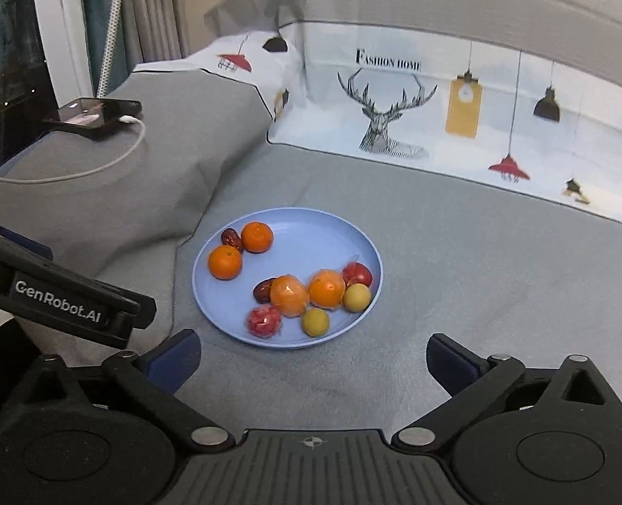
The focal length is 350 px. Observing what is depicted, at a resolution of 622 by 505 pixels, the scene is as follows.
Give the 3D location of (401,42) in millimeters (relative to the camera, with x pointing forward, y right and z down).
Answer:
(554, 168, -391)

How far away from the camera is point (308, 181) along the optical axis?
51.9cm

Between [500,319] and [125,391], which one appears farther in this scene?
[500,319]

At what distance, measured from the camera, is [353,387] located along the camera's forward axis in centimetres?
28.2

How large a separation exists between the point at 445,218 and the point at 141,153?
38.9 cm

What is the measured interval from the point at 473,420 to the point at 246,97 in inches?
20.67

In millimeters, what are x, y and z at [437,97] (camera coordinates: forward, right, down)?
(579, 234, -288)

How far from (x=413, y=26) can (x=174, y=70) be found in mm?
430

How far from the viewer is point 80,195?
0.282m

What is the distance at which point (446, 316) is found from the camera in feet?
1.096

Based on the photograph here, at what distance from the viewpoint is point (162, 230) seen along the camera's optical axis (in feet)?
1.201

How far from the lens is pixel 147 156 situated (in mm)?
344

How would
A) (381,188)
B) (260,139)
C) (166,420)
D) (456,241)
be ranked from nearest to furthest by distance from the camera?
1. (166,420)
2. (456,241)
3. (381,188)
4. (260,139)

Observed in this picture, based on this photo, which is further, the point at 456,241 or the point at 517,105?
the point at 517,105

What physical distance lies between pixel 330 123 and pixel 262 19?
0.333 metres

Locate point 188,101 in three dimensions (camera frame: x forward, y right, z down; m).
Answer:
(0.424, -0.166, -0.204)

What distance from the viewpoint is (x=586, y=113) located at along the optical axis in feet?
1.539

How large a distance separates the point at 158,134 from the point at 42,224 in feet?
0.569

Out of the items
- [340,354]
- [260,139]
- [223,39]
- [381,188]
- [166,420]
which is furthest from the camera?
[223,39]

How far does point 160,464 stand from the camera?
0.047 meters

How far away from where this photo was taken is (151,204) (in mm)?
342

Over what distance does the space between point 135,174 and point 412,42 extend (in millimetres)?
531

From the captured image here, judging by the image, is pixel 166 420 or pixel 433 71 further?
pixel 433 71
